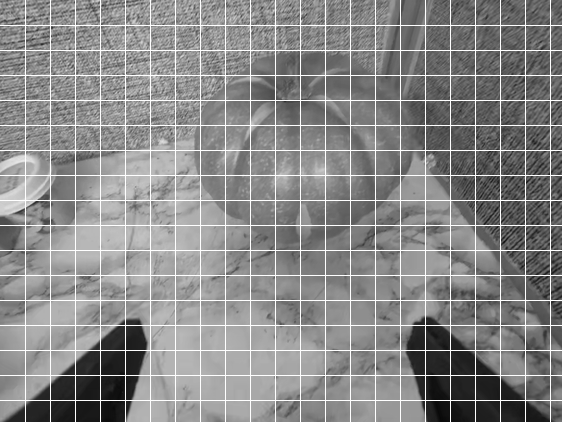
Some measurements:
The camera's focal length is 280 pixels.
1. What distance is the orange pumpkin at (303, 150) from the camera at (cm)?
22.3
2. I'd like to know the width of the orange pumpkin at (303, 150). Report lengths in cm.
19.7
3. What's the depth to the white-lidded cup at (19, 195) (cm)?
29.5
